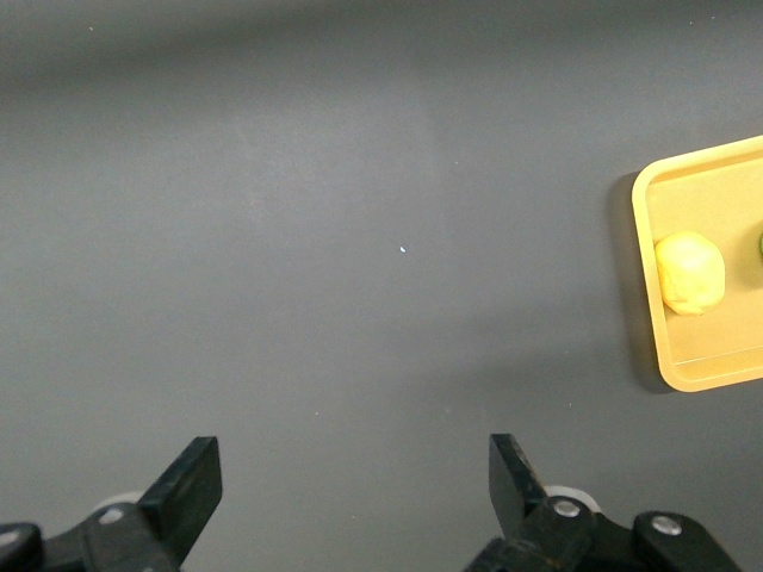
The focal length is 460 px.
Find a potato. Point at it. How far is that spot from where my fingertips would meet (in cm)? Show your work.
Where the fingertips would meet: at (356, 465), depth ≈ 16.4 cm
Potato: at (690, 272), depth ≈ 47.5 cm
Ahead = object depth − fingertip depth = 47.5 − 16.4 = 31.1 cm
Right of the fingertips ≈ 32.7 cm
Down from the fingertips ≈ -8.2 cm
Straight-line distance = √(ahead² + right² + down²) = √(31.1² + 32.7² + (-8.2)²) = 45.9 cm
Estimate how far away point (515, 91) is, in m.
0.507
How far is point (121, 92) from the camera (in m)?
0.518
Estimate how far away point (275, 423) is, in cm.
56.8
